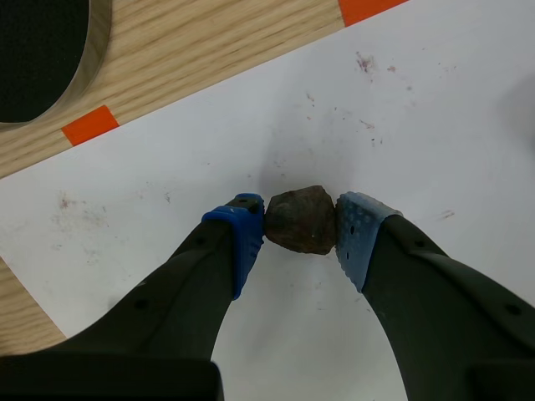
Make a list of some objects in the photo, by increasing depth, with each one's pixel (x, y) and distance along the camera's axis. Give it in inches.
1. white paper sheet: [425, 109]; 4.3 in
2. orange tape: [100, 120]; 4.5 in

